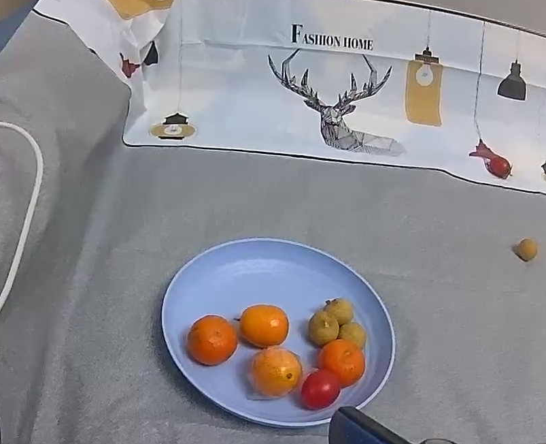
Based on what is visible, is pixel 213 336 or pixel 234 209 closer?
pixel 213 336

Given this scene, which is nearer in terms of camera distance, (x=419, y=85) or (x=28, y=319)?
(x=28, y=319)

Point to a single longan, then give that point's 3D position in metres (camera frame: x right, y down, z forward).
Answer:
[526,249], at (0.307, 0.023, 0.553)

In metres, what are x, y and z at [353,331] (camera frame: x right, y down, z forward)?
(0.067, 0.087, 0.404)

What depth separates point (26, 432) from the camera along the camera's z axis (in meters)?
0.294

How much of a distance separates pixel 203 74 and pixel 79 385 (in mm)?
511

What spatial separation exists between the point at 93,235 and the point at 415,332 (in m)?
0.318

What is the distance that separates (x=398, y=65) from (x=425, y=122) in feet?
0.313

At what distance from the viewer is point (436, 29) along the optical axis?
707mm

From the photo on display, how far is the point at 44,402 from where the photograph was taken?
32.1 cm

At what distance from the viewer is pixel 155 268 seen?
0.451m

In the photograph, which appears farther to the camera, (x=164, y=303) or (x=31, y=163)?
(x=164, y=303)

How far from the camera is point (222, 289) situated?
432mm

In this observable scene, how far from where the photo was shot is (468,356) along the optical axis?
428mm

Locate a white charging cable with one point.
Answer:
(18, 255)

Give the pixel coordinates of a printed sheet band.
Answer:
(421, 92)

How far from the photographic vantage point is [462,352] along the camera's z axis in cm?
43.2

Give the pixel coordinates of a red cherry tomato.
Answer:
(320, 389)

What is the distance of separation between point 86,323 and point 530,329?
1.416 ft

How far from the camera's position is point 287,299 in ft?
1.436

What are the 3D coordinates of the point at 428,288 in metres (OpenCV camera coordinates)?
(0.158, 0.062, 0.491)

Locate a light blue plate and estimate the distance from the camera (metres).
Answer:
(230, 270), 0.448 metres
